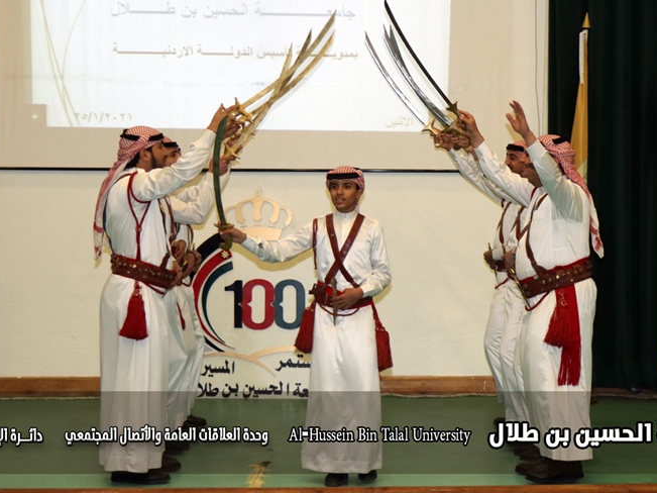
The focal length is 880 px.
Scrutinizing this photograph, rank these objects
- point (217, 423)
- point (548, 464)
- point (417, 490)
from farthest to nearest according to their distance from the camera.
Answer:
1. point (217, 423)
2. point (548, 464)
3. point (417, 490)

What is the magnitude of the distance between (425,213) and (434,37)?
128 centimetres

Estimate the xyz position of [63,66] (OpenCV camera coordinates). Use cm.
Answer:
(-190, -129, 632)

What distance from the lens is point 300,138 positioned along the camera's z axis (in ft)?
20.8

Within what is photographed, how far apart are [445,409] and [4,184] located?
350cm

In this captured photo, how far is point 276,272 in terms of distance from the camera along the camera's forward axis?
638cm

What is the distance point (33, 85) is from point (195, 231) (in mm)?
1541

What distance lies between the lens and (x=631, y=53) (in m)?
6.32

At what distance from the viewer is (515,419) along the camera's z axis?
199 inches

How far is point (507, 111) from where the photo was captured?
6.26 meters

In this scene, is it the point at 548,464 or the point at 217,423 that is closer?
the point at 548,464

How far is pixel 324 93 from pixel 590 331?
9.67 ft

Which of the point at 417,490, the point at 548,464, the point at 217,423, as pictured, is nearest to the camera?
the point at 417,490

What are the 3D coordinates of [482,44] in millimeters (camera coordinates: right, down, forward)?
(1123, -1464, 6365)

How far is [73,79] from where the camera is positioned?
6.33 m

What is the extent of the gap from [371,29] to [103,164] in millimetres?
2165

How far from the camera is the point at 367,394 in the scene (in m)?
4.18

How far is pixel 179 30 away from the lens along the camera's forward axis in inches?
249

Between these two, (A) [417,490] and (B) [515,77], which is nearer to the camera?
(A) [417,490]

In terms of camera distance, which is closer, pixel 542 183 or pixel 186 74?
pixel 542 183

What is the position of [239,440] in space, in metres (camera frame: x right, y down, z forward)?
(-0.51, 1.12, 5.09)

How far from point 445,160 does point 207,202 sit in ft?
7.02

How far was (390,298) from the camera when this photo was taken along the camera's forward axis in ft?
21.1
